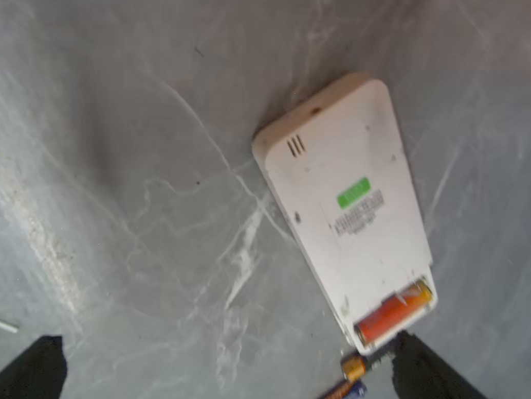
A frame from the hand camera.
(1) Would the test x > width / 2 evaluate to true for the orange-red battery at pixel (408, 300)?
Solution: yes
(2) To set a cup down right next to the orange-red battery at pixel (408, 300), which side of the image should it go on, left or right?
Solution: right
